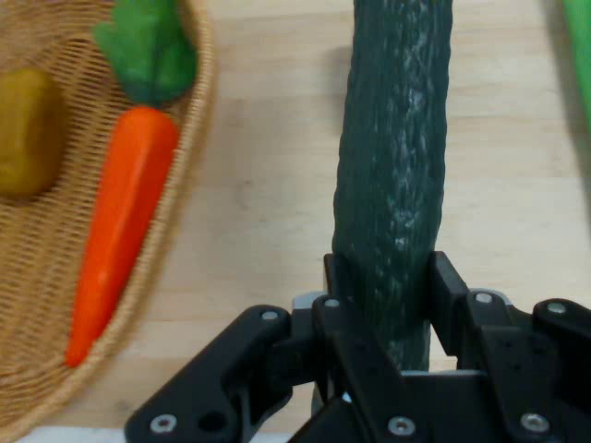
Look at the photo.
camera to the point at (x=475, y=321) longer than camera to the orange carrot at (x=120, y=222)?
No

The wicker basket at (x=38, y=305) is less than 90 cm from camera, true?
Yes

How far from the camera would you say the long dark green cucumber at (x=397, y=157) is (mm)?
177 mm

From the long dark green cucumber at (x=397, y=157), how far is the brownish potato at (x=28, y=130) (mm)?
296 mm

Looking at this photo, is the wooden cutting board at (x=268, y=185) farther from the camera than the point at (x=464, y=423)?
Yes

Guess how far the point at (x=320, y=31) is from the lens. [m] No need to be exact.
0.42 m

